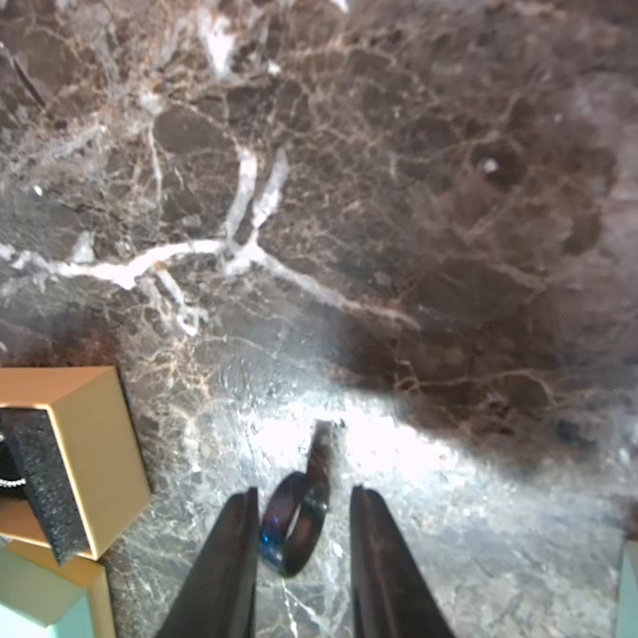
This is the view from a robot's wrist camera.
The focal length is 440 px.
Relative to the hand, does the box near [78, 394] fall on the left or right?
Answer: Left, as far as I can tell.
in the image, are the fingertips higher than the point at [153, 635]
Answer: Yes.
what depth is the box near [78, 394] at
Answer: Looks like 5.4 inches.
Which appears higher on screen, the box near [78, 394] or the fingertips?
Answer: In the frame, the box near [78, 394] appears higher than the fingertips.
